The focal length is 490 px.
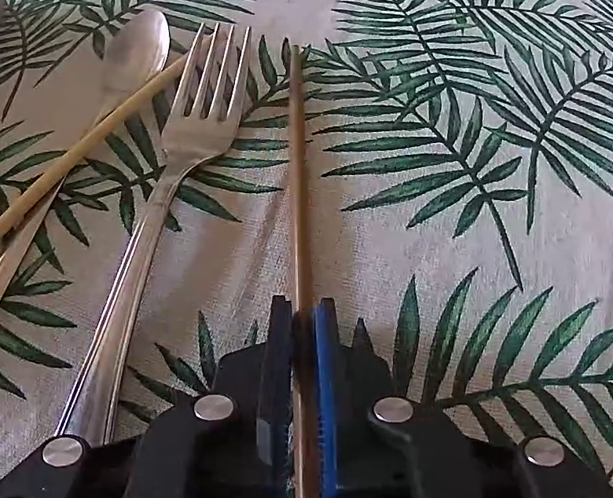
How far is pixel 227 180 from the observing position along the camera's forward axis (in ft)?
0.51

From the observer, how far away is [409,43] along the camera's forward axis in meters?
0.20

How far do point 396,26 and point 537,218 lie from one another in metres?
0.11

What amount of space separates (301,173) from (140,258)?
58 mm

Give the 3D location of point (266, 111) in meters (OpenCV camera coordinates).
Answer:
(-0.015, -0.050, 0.172)

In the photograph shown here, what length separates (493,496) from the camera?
70 millimetres

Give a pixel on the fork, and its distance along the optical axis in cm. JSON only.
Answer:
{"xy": [172, 184], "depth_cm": 15.3}

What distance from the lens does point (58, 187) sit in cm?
15.0

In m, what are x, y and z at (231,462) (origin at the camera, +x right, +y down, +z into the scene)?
(-0.012, 0.035, 0.074)

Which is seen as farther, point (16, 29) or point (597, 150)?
point (16, 29)

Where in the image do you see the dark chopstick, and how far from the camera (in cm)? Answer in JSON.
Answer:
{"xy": [296, 177], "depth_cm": 15.4}

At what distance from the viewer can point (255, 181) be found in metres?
0.15

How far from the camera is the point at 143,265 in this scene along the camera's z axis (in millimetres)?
138

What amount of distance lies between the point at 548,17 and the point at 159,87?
0.693ft

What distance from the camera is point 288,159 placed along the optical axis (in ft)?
0.53

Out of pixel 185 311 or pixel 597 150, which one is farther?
pixel 597 150

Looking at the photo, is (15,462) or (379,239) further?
(379,239)

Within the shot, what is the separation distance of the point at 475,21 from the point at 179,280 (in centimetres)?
18.8

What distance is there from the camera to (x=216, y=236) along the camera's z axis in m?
0.14
